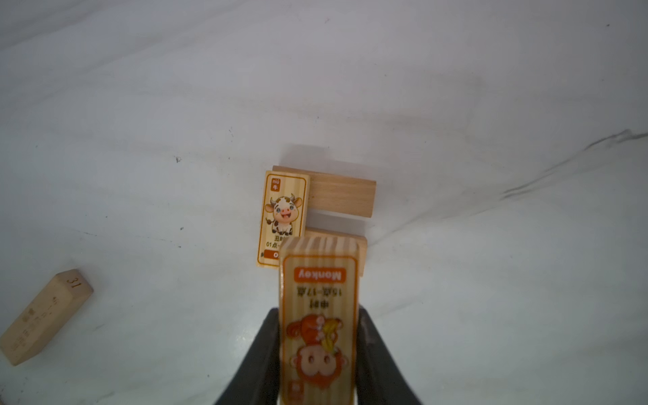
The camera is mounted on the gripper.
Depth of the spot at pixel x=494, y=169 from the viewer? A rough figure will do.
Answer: The spot at pixel x=494, y=169 sits about 7 inches away.
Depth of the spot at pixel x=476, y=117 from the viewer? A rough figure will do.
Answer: The spot at pixel x=476, y=117 sits about 7 inches away.
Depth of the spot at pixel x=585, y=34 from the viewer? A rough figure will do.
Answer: The spot at pixel x=585, y=34 sits about 6 inches away.
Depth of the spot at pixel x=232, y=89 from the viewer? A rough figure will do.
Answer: The spot at pixel x=232, y=89 sits about 7 inches away.
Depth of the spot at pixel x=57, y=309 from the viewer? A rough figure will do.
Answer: The spot at pixel x=57, y=309 sits about 7 inches away.
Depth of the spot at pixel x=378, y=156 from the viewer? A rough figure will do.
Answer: The spot at pixel x=378, y=156 sits about 7 inches away.
